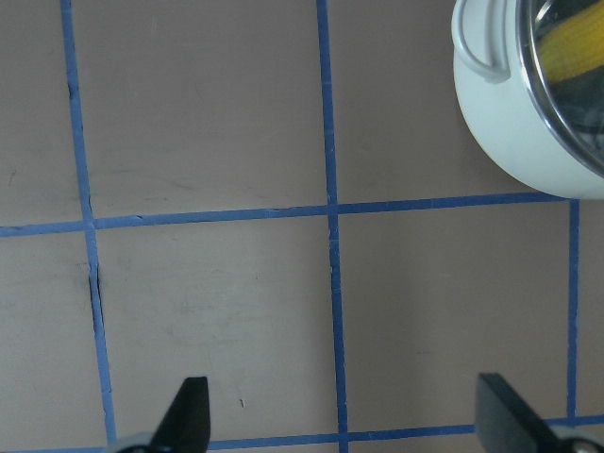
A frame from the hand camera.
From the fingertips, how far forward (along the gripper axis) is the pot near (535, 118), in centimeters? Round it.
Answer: 15 cm
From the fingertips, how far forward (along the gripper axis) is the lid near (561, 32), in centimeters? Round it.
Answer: 20 cm
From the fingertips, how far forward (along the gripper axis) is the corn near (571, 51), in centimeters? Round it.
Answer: 19 cm
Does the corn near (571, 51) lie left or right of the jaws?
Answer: Right
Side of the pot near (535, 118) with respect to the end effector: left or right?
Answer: Right
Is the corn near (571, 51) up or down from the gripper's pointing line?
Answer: Up
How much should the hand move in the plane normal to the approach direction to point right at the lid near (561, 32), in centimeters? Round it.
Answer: Right: 19 cm / up: 19 cm
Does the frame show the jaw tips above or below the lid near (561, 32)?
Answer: Below
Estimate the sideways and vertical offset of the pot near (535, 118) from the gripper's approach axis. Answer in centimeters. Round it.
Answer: Right: 14 cm / up: 12 cm
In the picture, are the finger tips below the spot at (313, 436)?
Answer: No
